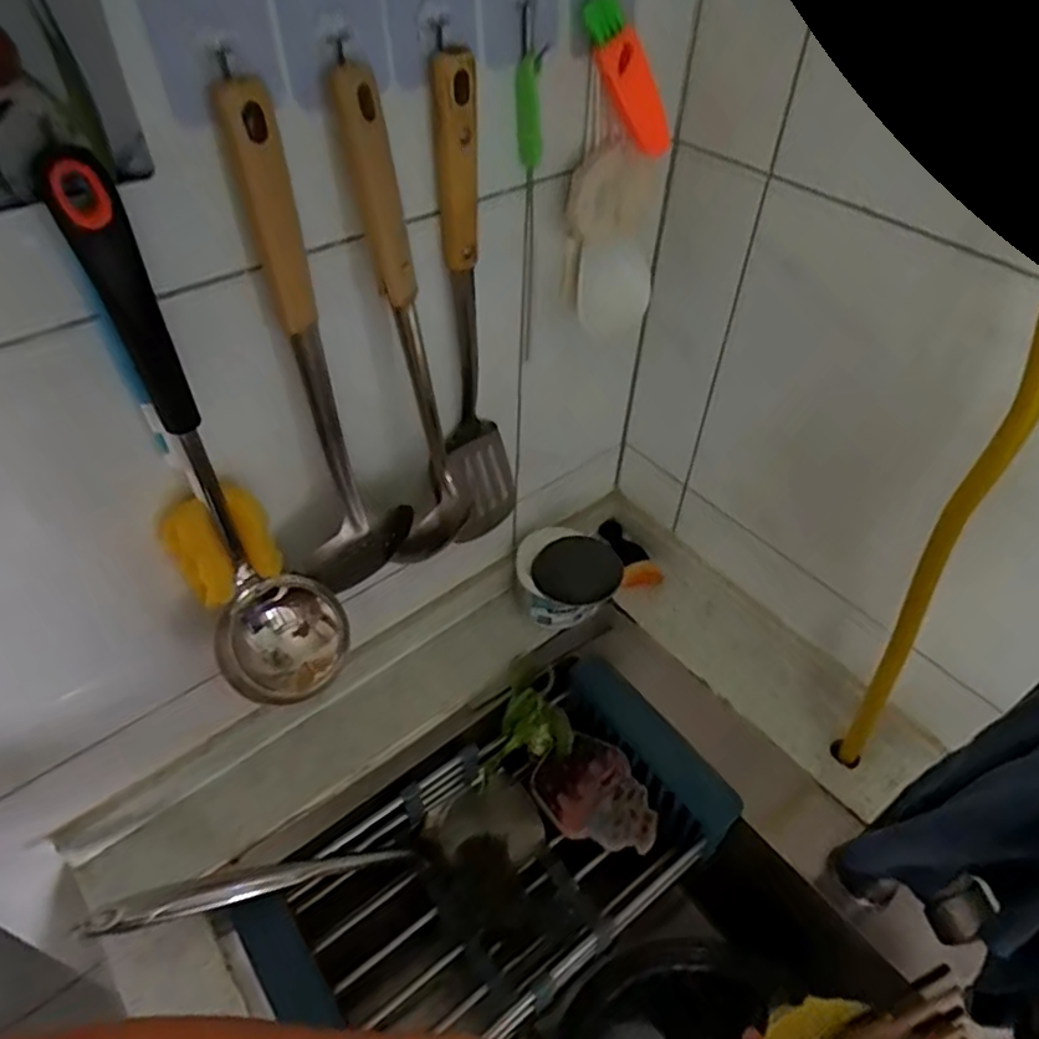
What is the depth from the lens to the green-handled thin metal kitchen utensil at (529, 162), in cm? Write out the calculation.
Opposite edges: (523, 56), (529, 358)
Real size across the line of sight ~ 21.0 cm
Size in the image = sqrt((529 - 523)**2 + (358 - 56)**2) = 302 px
Focal length ~ 710 px
Distance from the camera = focal length * real size / size in the image = 710 * 21.0 / 302 = 49.4 cm
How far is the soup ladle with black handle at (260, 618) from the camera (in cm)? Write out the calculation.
Opposite edges: (90, 151), (302, 702)
Real size across the line of sight ~ 32.3 cm
Size in the image = sqrt((302 - 90)**2 + (702 - 151)**2) = 590 px
Distance from the camera = focal length * real size / size in the image = 710 * 32.3 / 590 = 38.9 cm
